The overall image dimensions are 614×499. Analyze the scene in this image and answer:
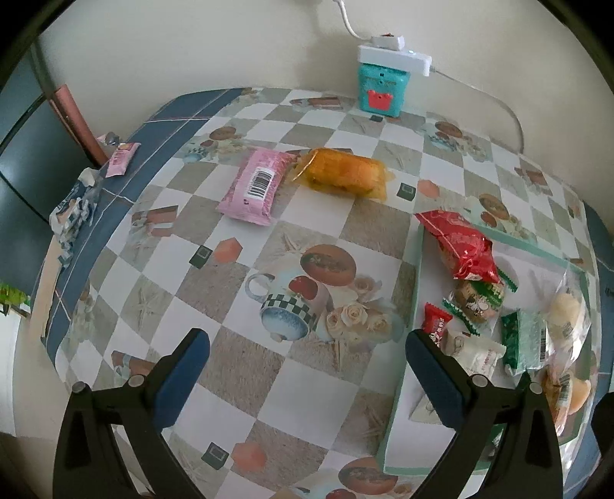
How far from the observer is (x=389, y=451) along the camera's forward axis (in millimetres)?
139

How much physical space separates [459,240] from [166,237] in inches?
11.91

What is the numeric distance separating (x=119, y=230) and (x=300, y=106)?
1.196 feet

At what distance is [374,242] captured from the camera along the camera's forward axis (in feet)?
0.736

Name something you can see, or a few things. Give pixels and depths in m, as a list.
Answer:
- tray (401,387): 0.158 m
- teal box (383,90): 0.279 m
- orange cake pack (345,174): 0.222 m
- pink pack (255,186): 0.225 m
- small pink sachet (122,159): 0.319 m

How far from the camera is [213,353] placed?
0.189 m

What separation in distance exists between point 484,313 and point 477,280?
30mm

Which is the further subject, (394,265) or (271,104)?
(271,104)

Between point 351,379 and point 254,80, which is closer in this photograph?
point 351,379

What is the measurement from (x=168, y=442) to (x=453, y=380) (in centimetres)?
24.0

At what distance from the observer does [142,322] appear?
0.206 meters

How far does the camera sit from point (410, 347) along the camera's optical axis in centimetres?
10.0

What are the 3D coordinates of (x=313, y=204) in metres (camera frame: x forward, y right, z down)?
(0.250, 0.008, -0.064)

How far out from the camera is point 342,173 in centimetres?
22.3

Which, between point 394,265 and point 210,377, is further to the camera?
point 394,265

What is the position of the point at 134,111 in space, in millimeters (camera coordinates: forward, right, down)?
(573, -654, -580)

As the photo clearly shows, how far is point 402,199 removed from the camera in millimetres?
244

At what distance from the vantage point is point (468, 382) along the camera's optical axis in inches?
2.47
